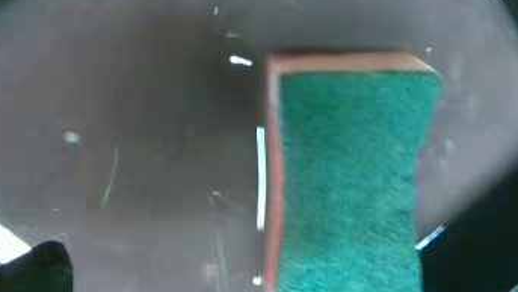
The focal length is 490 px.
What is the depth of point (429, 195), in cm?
20.2
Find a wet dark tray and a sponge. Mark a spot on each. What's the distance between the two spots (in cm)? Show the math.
Wet dark tray: at (67, 58), depth ~ 15.9 cm
Sponge: at (352, 100), depth ~ 15.5 cm
Offset in the image plane ~ 9.3 cm
Depth offset = 15.9 - 15.5 = 0.4 cm
Distance = sqrt(offset in the image plane**2 + depth offset**2) = sqrt(9.3**2 + 0.4**2) = 9.3 cm
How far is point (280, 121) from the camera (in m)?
0.154
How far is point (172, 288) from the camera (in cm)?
18.6
